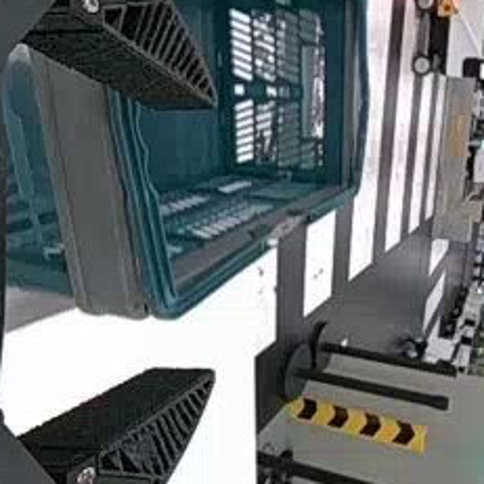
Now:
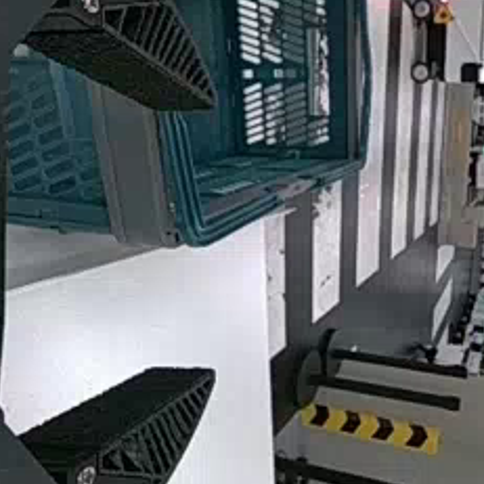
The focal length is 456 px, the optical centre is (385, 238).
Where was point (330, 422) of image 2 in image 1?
[317, 416]
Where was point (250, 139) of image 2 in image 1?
[240, 158]
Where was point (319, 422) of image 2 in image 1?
[307, 416]
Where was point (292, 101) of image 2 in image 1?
[284, 121]
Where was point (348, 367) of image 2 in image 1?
[338, 362]
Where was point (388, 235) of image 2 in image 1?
[383, 228]
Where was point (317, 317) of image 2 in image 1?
[308, 311]
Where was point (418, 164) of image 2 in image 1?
[415, 157]
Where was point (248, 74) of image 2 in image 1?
[239, 90]
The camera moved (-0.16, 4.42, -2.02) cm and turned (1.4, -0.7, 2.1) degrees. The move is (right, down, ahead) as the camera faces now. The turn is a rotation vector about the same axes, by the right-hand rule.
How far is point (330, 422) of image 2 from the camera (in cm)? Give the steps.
Match in image 1: (317, 416)
Lens distortion: small
Corrected for the turn = (317, 416) rotated by (-1.4, 0.7, -2.1) degrees = (329, 431)
Shift in y = 431 - 422 = 9 px, too small to triangulate
Depth ≈ 255.4 cm
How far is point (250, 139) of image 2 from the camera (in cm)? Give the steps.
Match in image 1: (240, 158)
Lens distortion: small
Corrected for the turn = (240, 158) rotated by (-1.4, 0.7, -2.1) degrees = (244, 175)
Shift in y = 175 - 139 = 36 px
Pixels from centre = 175 - 238 = -63 px
Depth = (focal length * move down - pixels from centre * move ahead) / shift = (456 * 4.42 - (-63) * (-2.02)) / 36 = (2015.52 - 127.26) / 36 = 1888.26 / 36 = 52.5 cm
